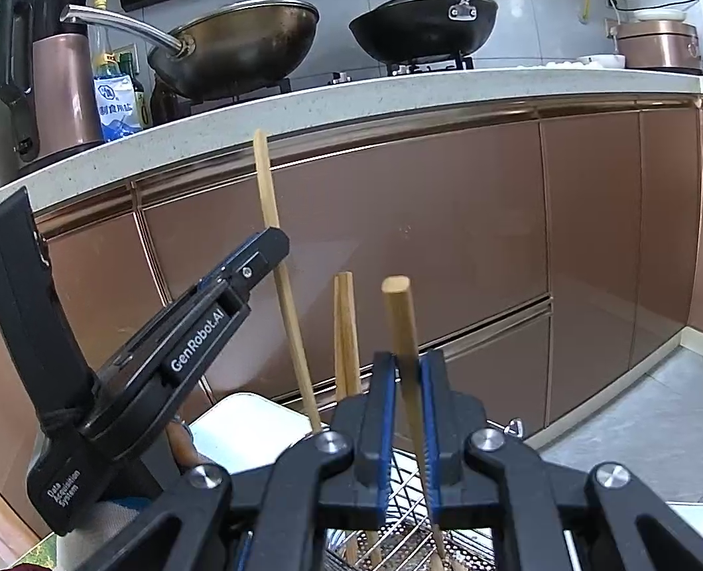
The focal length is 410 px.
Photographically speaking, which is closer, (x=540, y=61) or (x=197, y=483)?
(x=197, y=483)

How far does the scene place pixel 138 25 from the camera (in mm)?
416

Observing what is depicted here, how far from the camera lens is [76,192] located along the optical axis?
1.233 feet

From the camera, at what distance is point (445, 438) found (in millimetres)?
84

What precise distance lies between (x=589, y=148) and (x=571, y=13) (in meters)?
0.922

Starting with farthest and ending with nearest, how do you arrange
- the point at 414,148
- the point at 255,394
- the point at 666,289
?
the point at 666,289 > the point at 255,394 > the point at 414,148

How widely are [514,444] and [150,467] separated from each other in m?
0.126

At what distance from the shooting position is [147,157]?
0.391 metres

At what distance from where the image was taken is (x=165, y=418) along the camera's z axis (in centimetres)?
12.1

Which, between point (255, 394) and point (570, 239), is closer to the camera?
point (255, 394)

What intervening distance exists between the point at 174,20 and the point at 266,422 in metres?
0.910

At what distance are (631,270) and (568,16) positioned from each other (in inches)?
38.39

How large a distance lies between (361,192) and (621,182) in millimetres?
509

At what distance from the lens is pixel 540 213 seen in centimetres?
57.7

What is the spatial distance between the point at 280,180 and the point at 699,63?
4.594 ft

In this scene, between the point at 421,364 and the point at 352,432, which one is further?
the point at 421,364

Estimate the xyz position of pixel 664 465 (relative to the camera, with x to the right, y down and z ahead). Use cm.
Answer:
(65.5, 41.5, 62.9)

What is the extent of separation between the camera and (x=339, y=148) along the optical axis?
0.458m

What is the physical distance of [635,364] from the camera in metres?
0.830

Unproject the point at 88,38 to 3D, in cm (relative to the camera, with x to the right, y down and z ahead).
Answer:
(-39.5, -33.4, 41.2)

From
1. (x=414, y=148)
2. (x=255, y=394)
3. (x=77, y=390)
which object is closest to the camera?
(x=77, y=390)

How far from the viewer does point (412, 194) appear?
1.655 feet

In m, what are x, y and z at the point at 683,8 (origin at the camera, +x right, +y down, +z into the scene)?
(1.150, -0.984, 0.823)
